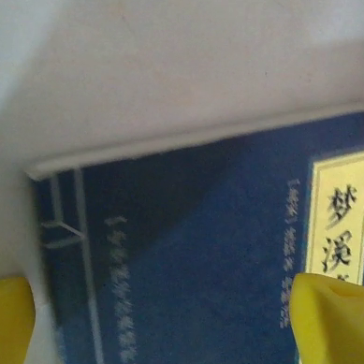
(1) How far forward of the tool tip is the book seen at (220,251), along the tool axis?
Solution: 0.017 m.
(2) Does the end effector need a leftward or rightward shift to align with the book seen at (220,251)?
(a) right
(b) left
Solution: a
